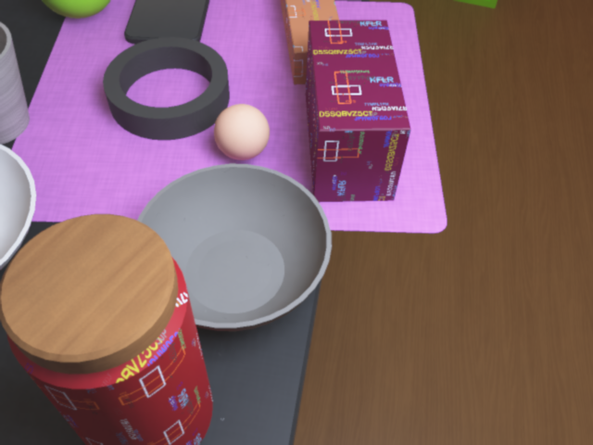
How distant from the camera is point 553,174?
1.350 m

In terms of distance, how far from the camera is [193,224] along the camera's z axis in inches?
16.89

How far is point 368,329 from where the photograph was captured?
1.113 metres

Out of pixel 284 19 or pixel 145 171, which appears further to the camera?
pixel 284 19

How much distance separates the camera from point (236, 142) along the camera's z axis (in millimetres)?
454

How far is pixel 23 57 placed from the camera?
55.3 centimetres

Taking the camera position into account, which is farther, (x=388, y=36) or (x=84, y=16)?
(x=84, y=16)

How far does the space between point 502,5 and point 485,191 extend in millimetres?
708

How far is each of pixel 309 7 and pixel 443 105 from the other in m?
0.993

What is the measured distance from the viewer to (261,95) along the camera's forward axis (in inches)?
20.86

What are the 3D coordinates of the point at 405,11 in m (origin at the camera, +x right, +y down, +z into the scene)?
(0.108, -0.209, 0.608)

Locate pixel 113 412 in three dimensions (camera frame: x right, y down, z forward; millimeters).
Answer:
(-77, 79, 257)

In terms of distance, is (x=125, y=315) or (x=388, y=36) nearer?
(x=125, y=315)

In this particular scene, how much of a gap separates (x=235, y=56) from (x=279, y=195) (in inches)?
7.62

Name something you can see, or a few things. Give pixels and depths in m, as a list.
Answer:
- bowl (242, 242): 0.432 m
- box (354, 111): 0.410 m

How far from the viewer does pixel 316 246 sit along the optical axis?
0.404 meters

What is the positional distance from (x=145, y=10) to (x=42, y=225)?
0.253m

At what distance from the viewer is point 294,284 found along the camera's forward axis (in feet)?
1.323
